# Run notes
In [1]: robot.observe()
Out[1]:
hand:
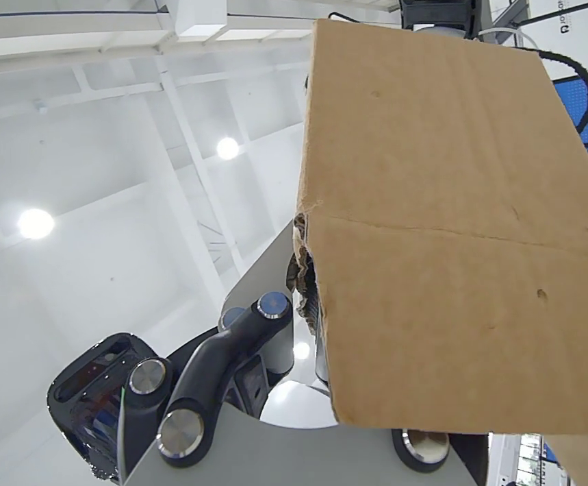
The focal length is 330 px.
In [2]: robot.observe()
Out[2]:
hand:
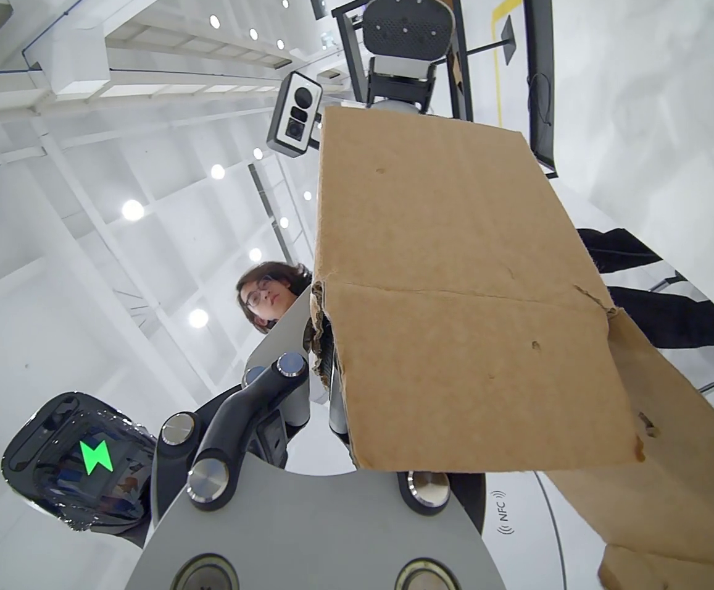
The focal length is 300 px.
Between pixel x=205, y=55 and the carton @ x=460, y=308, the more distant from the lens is pixel x=205, y=55.
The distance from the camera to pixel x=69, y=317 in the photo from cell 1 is 2.87 m.
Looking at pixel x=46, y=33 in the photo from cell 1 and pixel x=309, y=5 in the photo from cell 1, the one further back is pixel x=309, y=5 in the photo from cell 1.
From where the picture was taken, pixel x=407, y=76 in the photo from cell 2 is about 0.20 m away.
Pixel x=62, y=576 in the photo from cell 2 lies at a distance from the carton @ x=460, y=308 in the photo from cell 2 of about 4.21 m.
